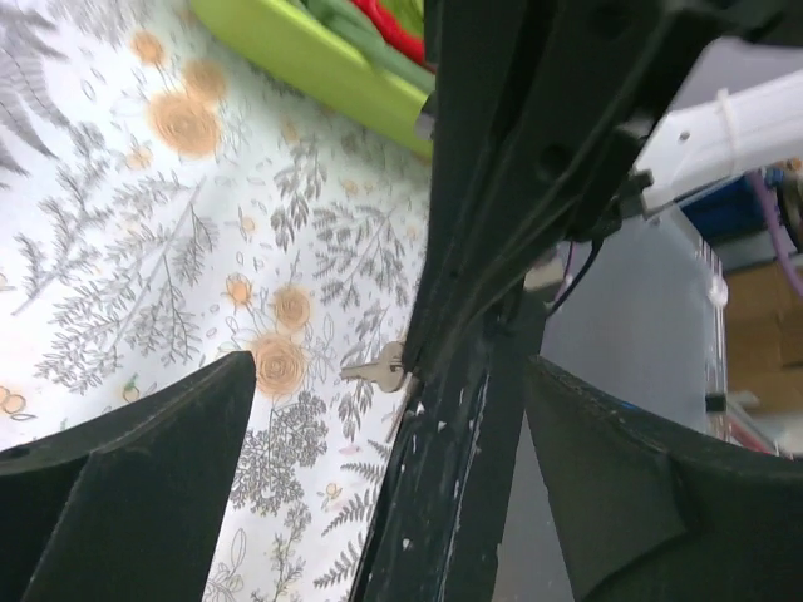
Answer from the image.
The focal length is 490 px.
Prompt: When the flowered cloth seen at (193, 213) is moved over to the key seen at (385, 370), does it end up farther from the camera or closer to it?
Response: Closer.

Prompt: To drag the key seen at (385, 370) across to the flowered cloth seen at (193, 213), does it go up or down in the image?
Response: Up.

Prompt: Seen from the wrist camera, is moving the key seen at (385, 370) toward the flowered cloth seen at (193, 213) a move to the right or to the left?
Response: Left.

